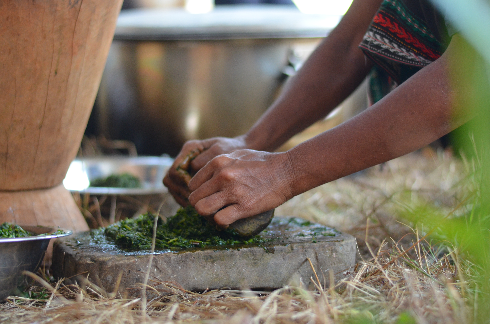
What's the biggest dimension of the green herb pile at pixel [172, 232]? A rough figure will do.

I make the green herb pile at pixel [172, 232] about 19 centimeters.

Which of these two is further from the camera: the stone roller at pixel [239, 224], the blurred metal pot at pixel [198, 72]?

That would be the blurred metal pot.

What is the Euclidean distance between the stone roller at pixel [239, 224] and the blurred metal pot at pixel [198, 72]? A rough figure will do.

Estimated: 62 centimeters.

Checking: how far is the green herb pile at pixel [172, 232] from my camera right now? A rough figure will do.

69 centimeters from the camera.

